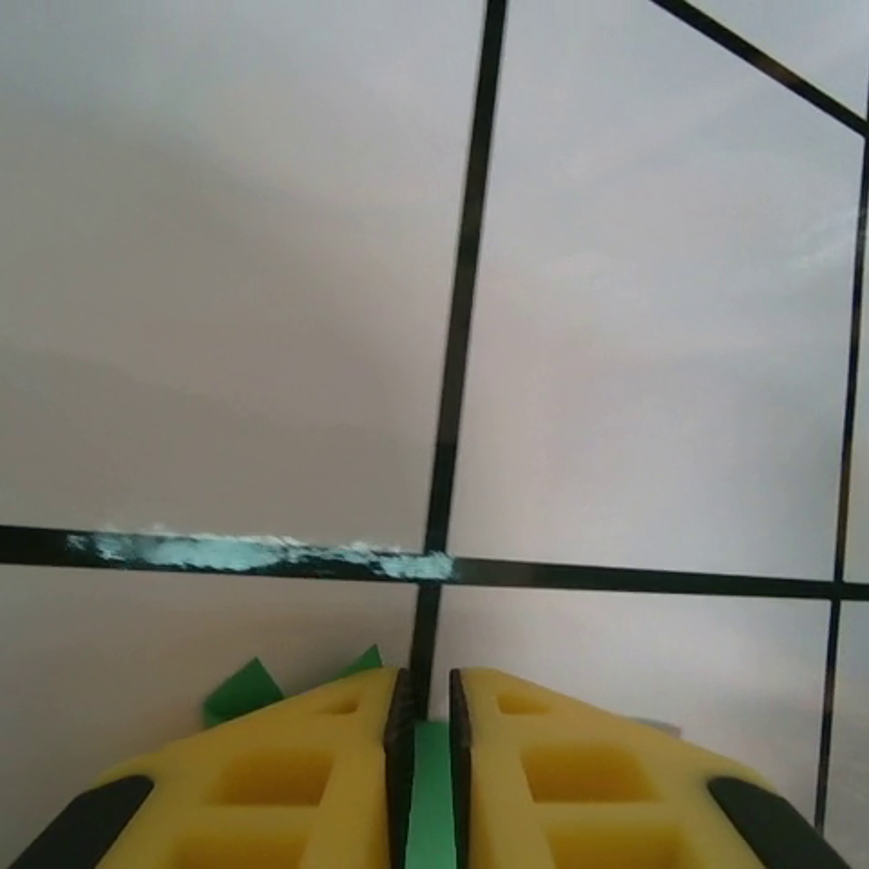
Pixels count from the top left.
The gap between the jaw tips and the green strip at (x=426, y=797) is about 16 mm.
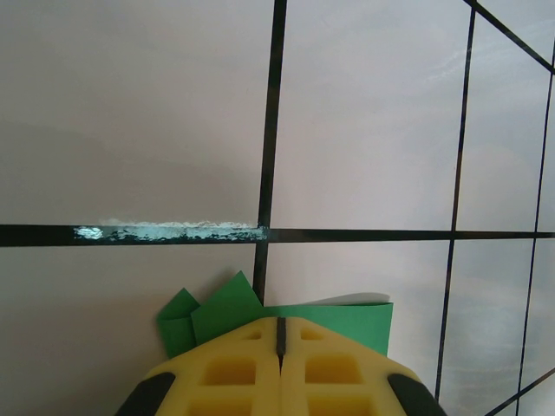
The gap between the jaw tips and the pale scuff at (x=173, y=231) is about 41 mm.
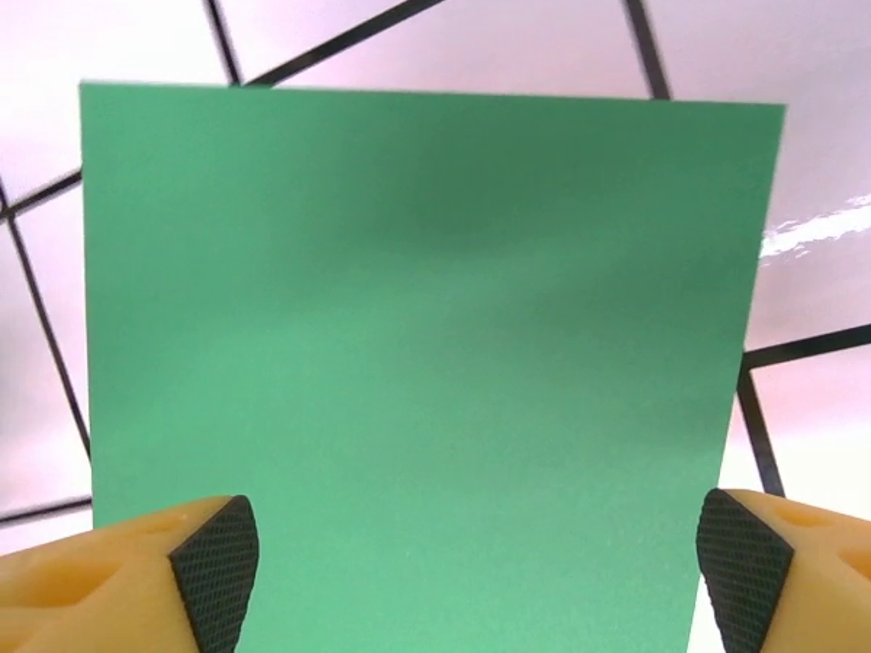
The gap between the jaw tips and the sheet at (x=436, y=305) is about 63 mm.
